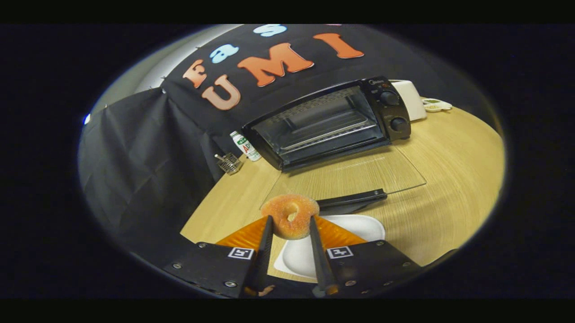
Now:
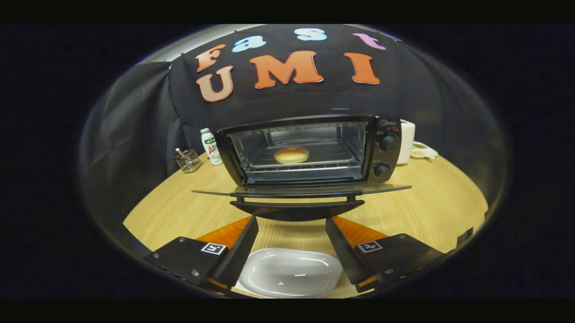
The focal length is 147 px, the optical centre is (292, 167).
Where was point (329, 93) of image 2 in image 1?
[326, 73]
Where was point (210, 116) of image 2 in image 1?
[233, 122]
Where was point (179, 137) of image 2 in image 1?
[213, 147]
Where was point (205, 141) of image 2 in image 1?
[237, 142]
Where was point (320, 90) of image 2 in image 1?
[318, 73]
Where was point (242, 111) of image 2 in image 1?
[260, 109]
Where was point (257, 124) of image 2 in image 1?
[270, 112]
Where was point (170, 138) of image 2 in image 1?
[205, 150]
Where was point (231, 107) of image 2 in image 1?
[248, 109]
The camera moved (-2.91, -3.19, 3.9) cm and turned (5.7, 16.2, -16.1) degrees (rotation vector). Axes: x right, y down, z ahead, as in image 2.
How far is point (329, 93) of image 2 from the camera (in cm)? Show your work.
Match in image 1: (326, 73)
Lens distortion: too large to triangulate
Estimated depth ≈ 59.2 cm
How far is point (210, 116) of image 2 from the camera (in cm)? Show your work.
Match in image 1: (233, 122)
Lens distortion: too large to triangulate
Estimated depth ≈ 74.4 cm
